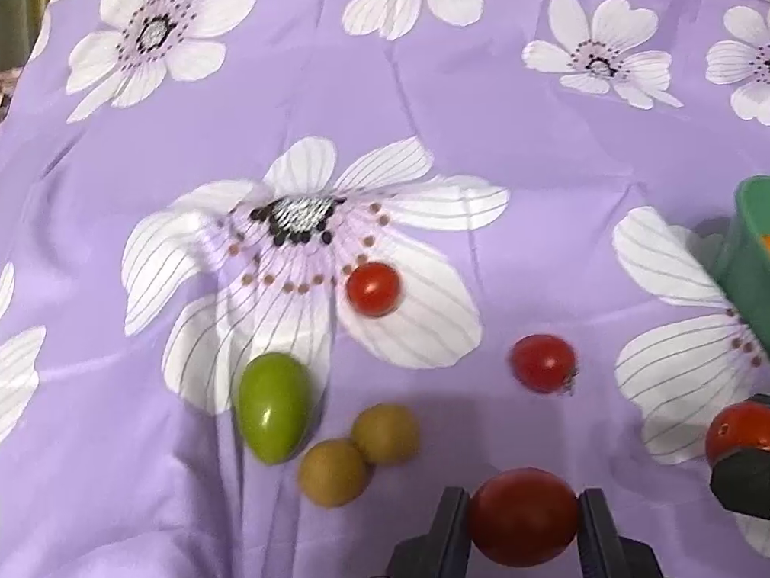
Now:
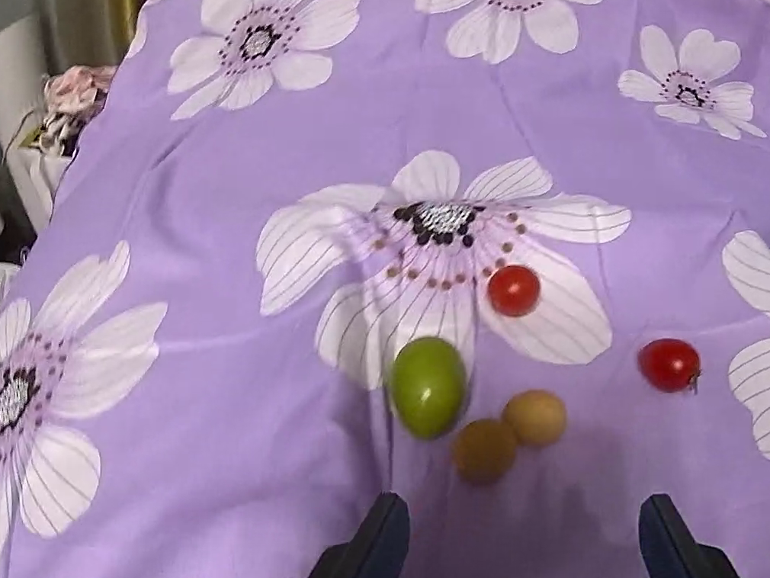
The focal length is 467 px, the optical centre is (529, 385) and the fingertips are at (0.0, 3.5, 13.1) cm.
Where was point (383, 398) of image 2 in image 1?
[232, 421]
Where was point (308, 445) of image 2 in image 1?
[155, 480]
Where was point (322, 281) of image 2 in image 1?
[175, 296]
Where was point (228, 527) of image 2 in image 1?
[94, 569]
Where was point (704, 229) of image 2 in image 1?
[597, 206]
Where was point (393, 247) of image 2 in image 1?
[248, 252]
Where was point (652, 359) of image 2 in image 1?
[522, 358]
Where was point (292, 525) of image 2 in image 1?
[144, 567]
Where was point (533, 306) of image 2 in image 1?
[395, 305]
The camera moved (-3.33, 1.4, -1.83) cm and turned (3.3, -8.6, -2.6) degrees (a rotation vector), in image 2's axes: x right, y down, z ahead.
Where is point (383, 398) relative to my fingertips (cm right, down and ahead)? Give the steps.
Match in image 1: (232, 421)
Lens distortion: too large to triangulate
Depth ~ 19.7 cm
Right of the camera ~ -6.3 cm
Down from the camera ~ 0.6 cm
From the fingertips = (right, down, depth) - fingertips = (-6.3, 0.6, 19.7) - (0.0, 3.5, 13.1) = (-6.3, -2.9, 6.6) cm
Between the fingers? no
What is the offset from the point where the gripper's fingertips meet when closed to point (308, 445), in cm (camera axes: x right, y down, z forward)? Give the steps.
Match in image 1: (155, 480)
Lens distortion: too large to triangulate
Depth ~ 15.8 cm
Right of the camera ~ -8.2 cm
Down from the camera ~ 2.2 cm
From the fingertips = (right, down, depth) - fingertips = (-8.2, 2.2, 15.8) - (0.0, 3.5, 13.1) = (-8.2, -1.3, 2.7) cm
Between the fingers? no
